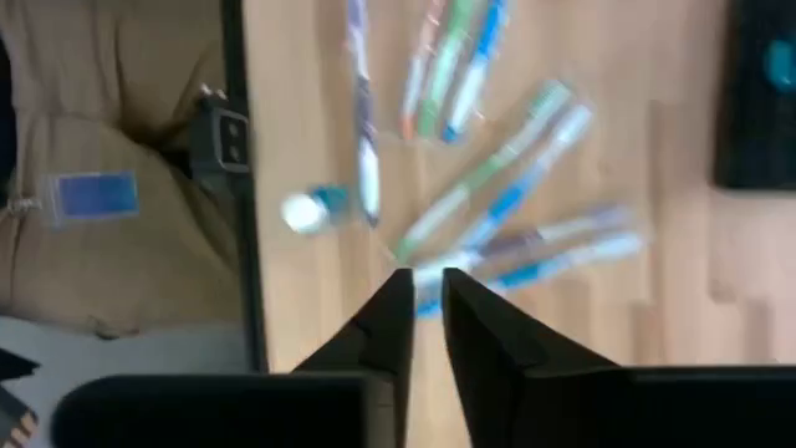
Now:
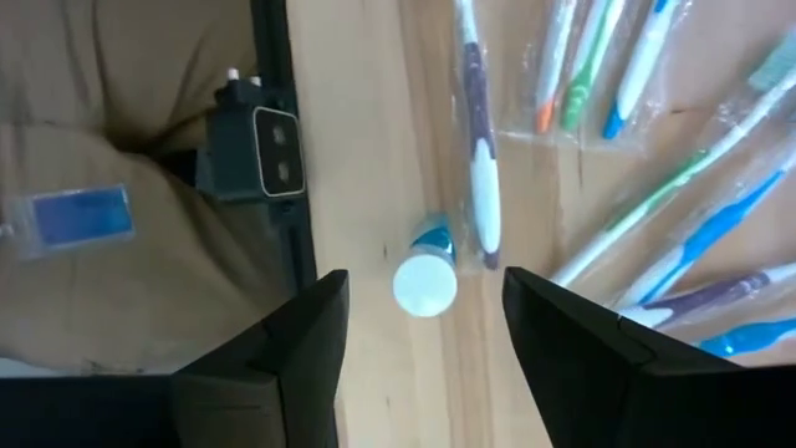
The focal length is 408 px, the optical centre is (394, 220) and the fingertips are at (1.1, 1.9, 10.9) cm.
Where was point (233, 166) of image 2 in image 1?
[201, 147]
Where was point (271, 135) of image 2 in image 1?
[228, 129]
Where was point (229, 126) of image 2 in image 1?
[201, 123]
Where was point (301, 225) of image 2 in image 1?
[248, 192]
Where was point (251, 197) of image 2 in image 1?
[213, 168]
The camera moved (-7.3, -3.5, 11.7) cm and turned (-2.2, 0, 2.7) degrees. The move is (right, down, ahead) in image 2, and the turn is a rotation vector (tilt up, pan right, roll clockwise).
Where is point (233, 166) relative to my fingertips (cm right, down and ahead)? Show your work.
Match in image 1: (201, 147)
Lens distortion: small
With the camera's turn undone = (201, 147) rotated by (2.2, 0, -2.7) degrees = (196, 140)
Parallax in x = 196 - 233 = -37 px
Pixels from centre = 196 - 394 = -198 px
Depth = (focal length × move right - pixels from centre × move ahead) / parallax = (408 × (-7.3) - (-198) × 11.7) / (-37) = (-2978.4 - (-2316.6)) / (-37) = -661.8 / (-37) = 17.9 cm
Right of the camera = (x - centre x) × depth / focal length = (233 - 394) × 17.9 / 408 = -7.1 cm
Down from the camera = (y - centre y) × depth / focal length = (166 - 220) × 17.9 / 408 = -2.4 cm
From the fingertips = (right, down, depth) - fingertips = (-7.1, -2.4, 17.9) - (1.1, 1.9, 10.9) = (-8.2, -4.3, 7.0) cm
Is that point where the fingertips would close? no
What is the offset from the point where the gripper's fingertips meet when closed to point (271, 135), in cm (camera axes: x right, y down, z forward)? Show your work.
Match in image 1: (228, 129)
Lens distortion: small
With the camera's turn undone = (228, 129) rotated by (2.2, 0, -2.7) degrees = (222, 120)
Parallax in x = 222 - 271 = -49 px
Pixels from centre = 222 - 394 = -172 px
Depth = (focal length × move right - pixels from centre × move ahead) / parallax = (408 × (-7.3) - (-172) × 11.7) / (-49) = (-2978.4 - (-2012.4)) / (-49) = -966 / (-49) = 19.7 cm
Right of the camera = (x - centre x) × depth / focal length = (271 - 394) × 19.7 / 408 = -5.9 cm
Down from the camera = (y - centre y) × depth / focal length = (135 - 220) × 19.7 / 408 = -4.1 cm
From the fingertips = (right, down, depth) - fingertips = (-5.9, -4.1, 19.7) - (1.1, 1.9, 10.9) = (-7.0, -6.0, 8.8) cm
Is that point where the fingertips would close? no
